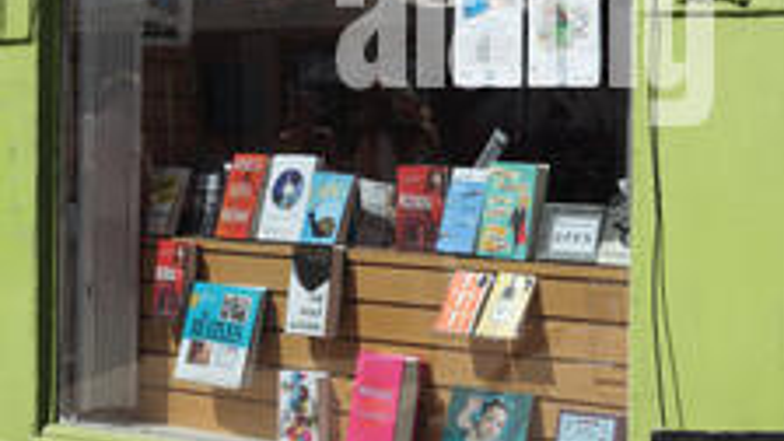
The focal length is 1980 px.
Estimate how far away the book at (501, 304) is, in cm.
641.0
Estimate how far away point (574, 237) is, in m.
6.279
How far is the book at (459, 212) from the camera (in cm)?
654.3
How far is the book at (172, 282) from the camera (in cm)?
732.6
